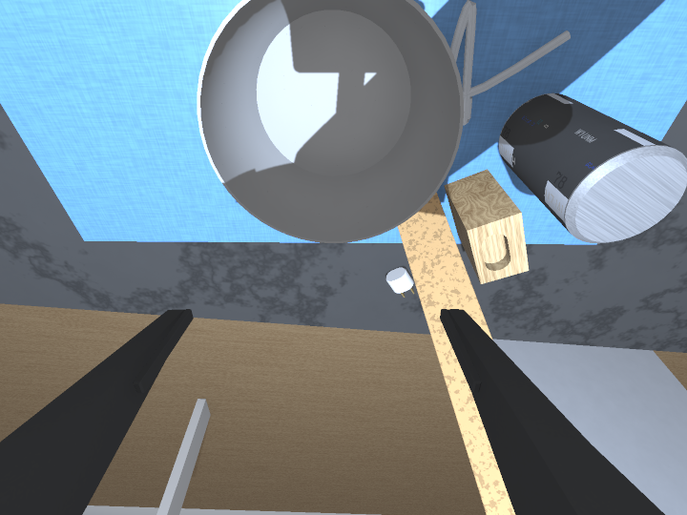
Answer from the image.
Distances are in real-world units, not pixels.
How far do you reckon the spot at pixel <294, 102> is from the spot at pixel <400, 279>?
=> 0.214 metres
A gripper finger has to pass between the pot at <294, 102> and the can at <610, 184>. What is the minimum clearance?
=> 0.065 metres
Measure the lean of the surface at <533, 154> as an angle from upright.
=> 0°
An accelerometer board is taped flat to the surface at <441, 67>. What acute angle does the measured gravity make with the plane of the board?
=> 7°
